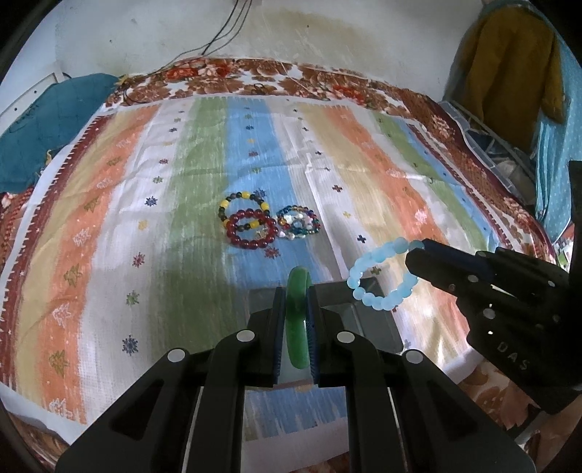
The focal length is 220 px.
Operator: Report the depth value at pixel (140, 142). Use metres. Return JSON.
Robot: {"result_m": 0.391}
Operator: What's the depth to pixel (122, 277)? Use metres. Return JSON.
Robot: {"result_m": 0.225}
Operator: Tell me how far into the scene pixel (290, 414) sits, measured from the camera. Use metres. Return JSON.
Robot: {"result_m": 0.178}
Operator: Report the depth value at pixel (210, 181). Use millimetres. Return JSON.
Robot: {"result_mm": 364}
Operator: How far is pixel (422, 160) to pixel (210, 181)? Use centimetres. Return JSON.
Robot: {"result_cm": 62.9}
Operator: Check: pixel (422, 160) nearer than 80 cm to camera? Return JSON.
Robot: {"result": true}
